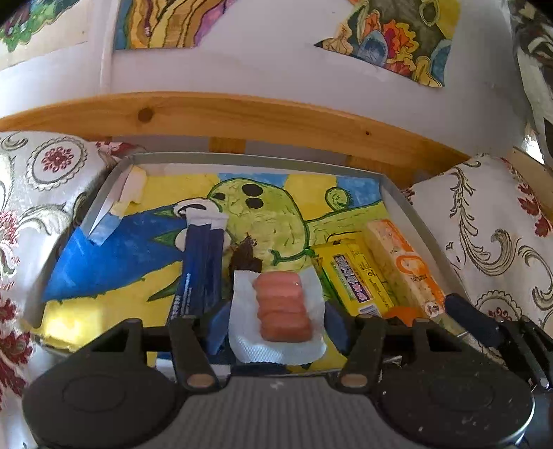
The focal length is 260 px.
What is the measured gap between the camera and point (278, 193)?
311mm

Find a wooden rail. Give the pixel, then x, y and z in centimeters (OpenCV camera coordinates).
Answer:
(275, 116), at (-0.1, -13.0, 29.6)

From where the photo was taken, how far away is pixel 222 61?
0.303m

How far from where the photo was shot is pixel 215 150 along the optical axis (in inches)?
12.20

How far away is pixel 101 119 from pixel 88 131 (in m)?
0.025

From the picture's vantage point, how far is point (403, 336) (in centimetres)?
8.3

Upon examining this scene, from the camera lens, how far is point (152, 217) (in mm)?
251

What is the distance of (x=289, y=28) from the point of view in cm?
28.7

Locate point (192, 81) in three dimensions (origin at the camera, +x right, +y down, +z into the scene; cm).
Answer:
(-11.7, -20.1, 31.2)

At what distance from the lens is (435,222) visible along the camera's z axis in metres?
0.270

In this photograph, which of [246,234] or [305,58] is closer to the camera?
[246,234]

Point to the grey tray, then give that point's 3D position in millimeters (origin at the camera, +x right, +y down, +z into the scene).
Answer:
(258,159), at (-22, -81, 318)

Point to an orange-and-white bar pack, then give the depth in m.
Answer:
[398, 257], 0.222 m

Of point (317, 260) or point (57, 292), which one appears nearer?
point (57, 292)

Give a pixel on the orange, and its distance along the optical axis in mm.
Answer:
(402, 312), 176 mm

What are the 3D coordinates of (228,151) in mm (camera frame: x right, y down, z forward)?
(-60, -92, 313)

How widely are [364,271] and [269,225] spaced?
0.107m

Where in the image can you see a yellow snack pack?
(350, 274)

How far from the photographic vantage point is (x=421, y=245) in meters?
0.261

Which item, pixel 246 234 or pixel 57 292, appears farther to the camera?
pixel 246 234

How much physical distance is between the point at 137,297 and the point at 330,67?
37.1cm

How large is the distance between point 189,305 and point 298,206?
17.7cm
